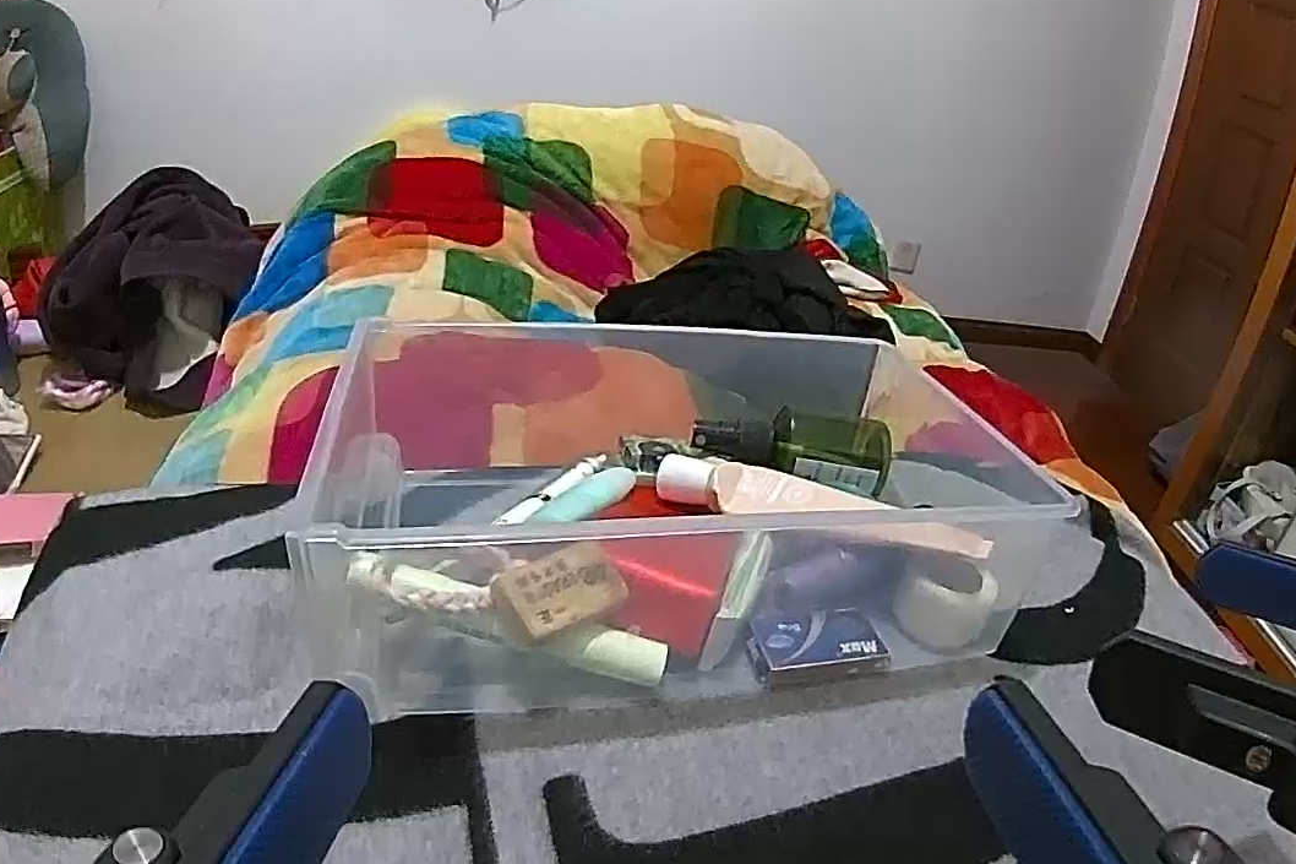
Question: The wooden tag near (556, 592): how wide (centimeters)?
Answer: Around 3.1 cm across.

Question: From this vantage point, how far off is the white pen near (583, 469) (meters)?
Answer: I'd say 0.337 m.

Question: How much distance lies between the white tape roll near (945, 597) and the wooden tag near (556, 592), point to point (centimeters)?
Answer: Looks like 13.6 cm.

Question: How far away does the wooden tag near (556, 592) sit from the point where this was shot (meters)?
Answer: Somewhere near 0.201 m.

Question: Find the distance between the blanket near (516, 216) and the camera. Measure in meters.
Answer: The depth is 0.813 m.

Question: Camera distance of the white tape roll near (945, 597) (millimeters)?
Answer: 249 mm or so.

